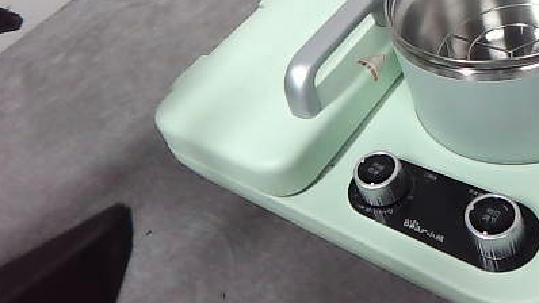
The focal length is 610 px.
the pot at 512,98 along-axis offset from the fingertips (millimetres): 231
hand lateral shift for the pot at 512,98 (millimetres; count right as positive): +98
